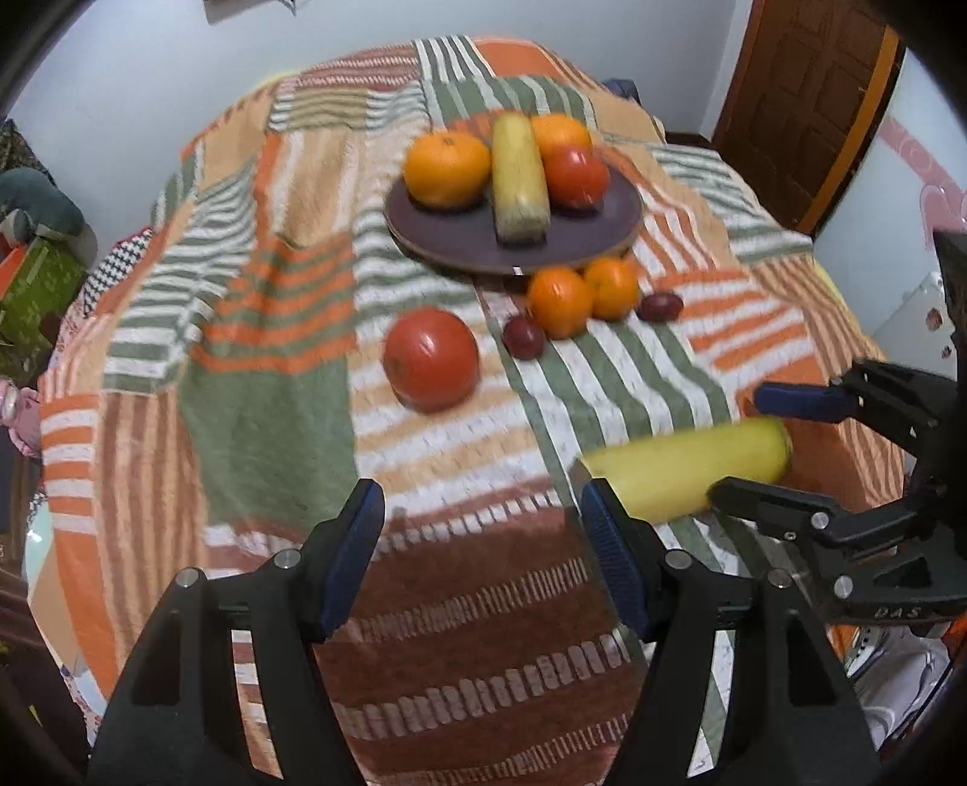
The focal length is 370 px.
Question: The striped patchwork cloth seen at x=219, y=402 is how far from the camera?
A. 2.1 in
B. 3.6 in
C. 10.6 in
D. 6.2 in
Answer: D

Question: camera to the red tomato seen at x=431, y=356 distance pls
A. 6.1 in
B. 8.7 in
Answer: A

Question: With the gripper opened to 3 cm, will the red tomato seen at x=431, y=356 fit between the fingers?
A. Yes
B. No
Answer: B

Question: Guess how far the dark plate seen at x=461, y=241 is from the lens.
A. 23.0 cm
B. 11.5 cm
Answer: A

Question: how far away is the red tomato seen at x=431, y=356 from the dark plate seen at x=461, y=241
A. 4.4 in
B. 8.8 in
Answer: A

